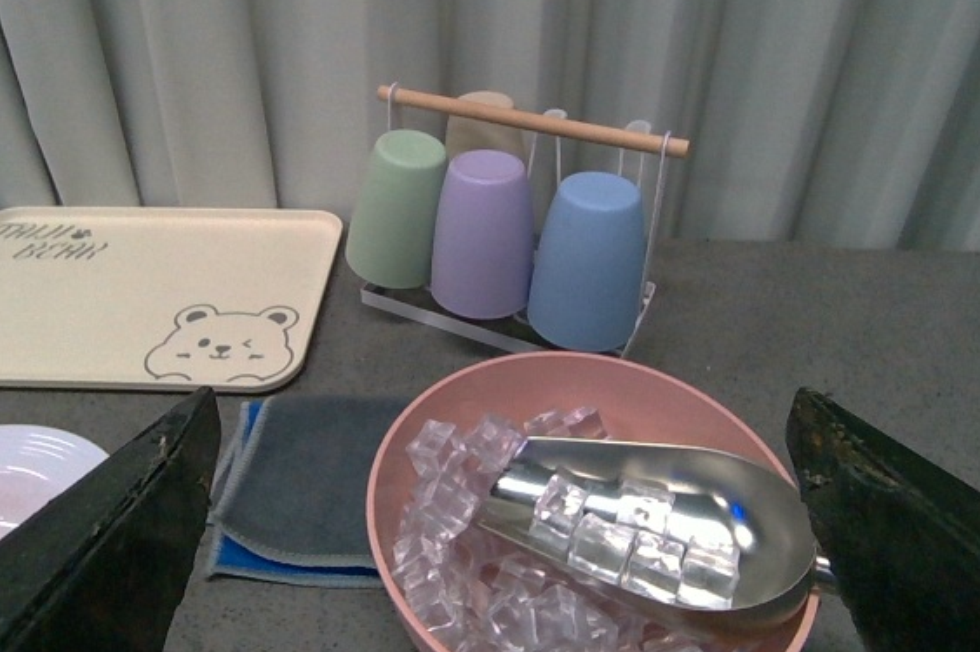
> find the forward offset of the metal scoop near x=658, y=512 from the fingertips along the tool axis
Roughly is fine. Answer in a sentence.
Along the tool axis, the metal scoop near x=658, y=512 sits beyond the tool tip by 14 cm.
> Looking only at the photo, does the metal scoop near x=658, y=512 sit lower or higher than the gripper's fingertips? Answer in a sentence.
In the photo, the metal scoop near x=658, y=512 appears lower than the gripper's fingertips.
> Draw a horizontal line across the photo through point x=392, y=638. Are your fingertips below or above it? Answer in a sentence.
The fingertips appear above point x=392, y=638 in the photo.
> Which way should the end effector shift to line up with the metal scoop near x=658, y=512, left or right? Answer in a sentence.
To reach the metal scoop near x=658, y=512, the hand has to go right.
